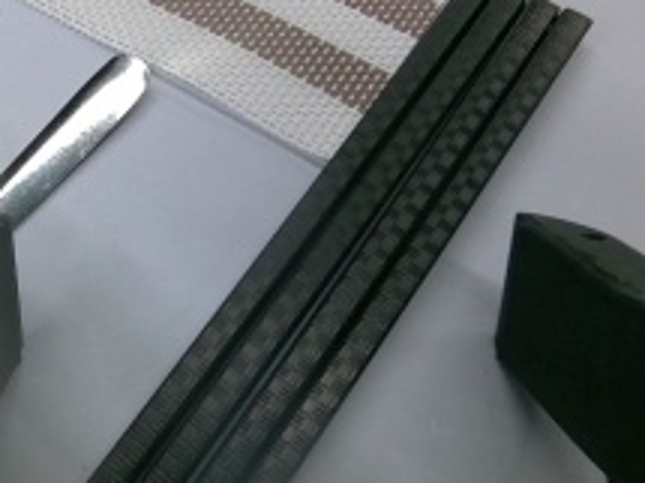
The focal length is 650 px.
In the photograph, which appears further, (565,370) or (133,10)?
(133,10)

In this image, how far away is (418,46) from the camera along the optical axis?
0.129 metres

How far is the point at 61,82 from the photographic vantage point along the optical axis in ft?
0.391

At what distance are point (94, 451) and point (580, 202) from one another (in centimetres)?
9.1

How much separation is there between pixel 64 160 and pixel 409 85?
2.55 inches

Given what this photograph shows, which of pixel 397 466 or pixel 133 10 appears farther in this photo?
pixel 133 10

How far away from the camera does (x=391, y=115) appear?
120 mm

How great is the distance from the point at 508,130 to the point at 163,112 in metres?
0.062

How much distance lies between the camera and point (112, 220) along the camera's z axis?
0.108 m

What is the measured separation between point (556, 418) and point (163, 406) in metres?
0.051

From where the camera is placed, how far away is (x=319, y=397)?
9.7 cm

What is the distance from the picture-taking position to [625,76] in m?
0.138

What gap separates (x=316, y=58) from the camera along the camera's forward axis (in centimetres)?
13.0

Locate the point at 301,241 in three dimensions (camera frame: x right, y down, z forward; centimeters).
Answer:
(-0.4, 0.0, 10.7)

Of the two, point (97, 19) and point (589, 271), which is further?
point (97, 19)

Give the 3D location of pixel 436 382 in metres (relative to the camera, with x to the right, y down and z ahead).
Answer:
(0.017, 0.021, 0.105)

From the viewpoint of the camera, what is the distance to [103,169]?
0.368 feet
